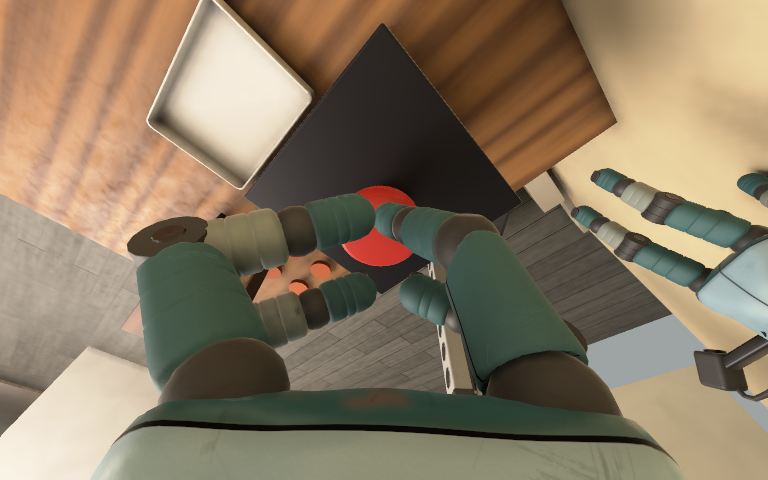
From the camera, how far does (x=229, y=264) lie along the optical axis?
0.224ft

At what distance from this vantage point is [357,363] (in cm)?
236.6

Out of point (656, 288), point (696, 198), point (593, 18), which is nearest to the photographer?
point (593, 18)

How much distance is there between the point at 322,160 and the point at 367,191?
52 millimetres

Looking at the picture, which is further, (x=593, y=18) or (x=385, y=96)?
(x=593, y=18)

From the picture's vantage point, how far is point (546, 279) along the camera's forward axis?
5.618 feet

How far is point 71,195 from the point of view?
0.49 m

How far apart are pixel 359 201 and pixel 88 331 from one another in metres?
3.22

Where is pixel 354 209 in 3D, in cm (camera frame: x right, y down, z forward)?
(-0.9, -1.0, 8.6)

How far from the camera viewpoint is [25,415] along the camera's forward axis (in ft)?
6.24

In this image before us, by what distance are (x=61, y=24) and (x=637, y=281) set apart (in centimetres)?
245.3

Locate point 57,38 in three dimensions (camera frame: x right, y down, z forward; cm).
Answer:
(-41.8, -25.8, 35.2)

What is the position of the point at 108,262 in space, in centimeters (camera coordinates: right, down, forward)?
(-172.4, 14.1, 172.1)

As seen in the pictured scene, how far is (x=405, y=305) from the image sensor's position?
0.367ft

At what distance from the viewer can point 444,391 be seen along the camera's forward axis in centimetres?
263.2

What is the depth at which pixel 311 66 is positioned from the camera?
1.193 ft

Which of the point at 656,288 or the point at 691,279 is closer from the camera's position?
the point at 691,279

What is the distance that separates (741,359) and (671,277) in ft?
0.22

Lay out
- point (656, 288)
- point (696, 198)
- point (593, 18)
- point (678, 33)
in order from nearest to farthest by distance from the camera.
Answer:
point (678, 33) < point (593, 18) < point (696, 198) < point (656, 288)

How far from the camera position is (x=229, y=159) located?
0.44m

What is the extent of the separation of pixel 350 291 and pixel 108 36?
0.50 m

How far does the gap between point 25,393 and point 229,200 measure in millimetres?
4426

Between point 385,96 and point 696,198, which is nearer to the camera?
point 385,96
